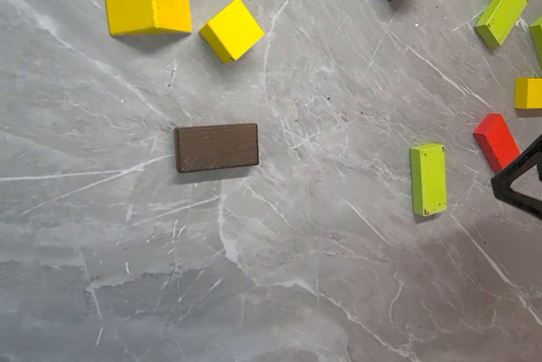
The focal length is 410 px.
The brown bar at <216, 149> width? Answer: 31 mm
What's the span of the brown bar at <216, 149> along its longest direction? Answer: 60 mm
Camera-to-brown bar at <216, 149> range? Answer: 296 mm
